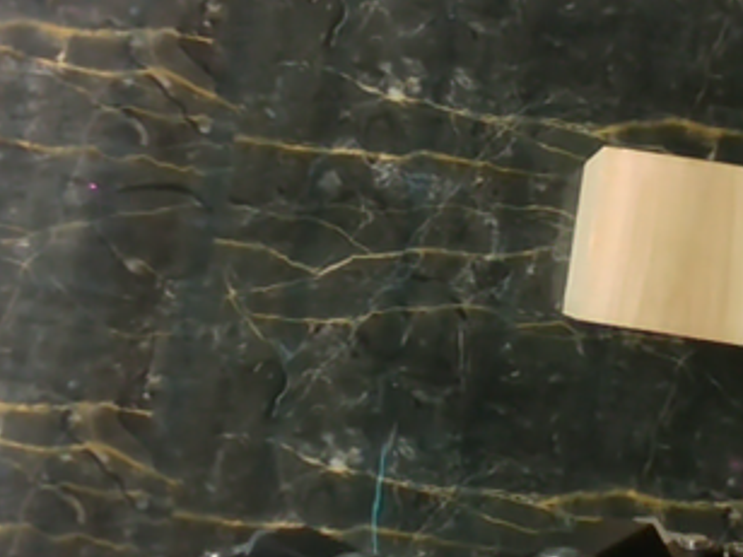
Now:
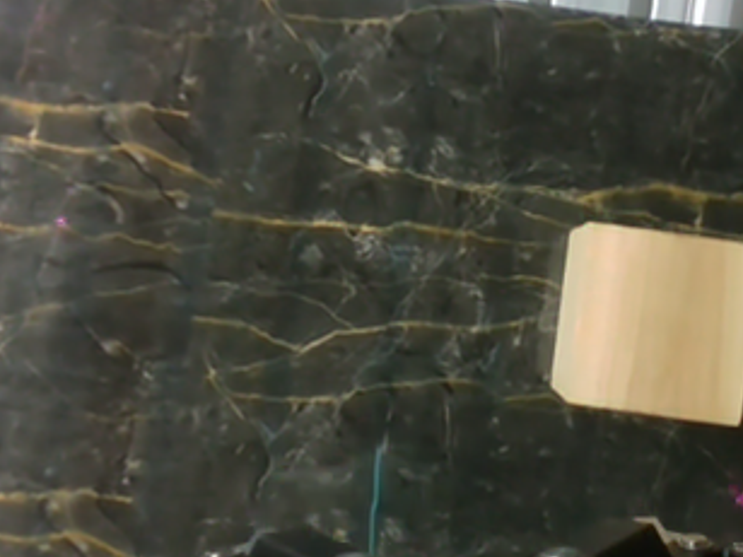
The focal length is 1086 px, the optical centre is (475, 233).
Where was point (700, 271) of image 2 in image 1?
[712, 195]
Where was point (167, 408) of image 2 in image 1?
[188, 326]
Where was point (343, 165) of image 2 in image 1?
[363, 94]
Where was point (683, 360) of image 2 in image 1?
[693, 281]
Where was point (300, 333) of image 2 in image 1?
[318, 257]
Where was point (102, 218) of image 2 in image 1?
[127, 139]
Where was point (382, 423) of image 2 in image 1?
[396, 345]
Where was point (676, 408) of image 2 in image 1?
[686, 327]
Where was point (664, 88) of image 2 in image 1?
[681, 23]
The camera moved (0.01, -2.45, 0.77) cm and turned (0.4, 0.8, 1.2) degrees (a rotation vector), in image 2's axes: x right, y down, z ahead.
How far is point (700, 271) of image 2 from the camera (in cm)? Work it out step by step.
In image 1: (712, 195)
Lens distortion: small
Without the rotation = (712, 195) rotated by (-0.4, -0.8, -1.2) degrees = (695, 198)
Disparity in y = 198 - 271 = -73 px
Pixels from centre = 198 - 233 = -35 px
Depth = (focal length × move down - pixels from centre × move ahead) / disparity = (1086 × (-2.45) - (-35) × 0.77) / (-73) = (-2660.7 - (-26.95)) / (-73) = -2633.75 / (-73) = 36.1 cm
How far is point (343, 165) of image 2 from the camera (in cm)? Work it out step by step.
In image 1: (363, 94)
Lens distortion: small
Without the rotation = (363, 94) rotated by (-0.4, -0.8, -1.2) degrees = (345, 104)
Disparity in y = 104 - 165 = -61 px
Pixels from centre = 104 - 233 = -129 px
Depth = (focal length × move down - pixels from centre × move ahead) / disparity = (1086 × (-2.45) - (-129) × 0.77) / (-61) = (-2660.7 - (-99.33)) / (-61) = -2561.37 / (-61) = 42.0 cm
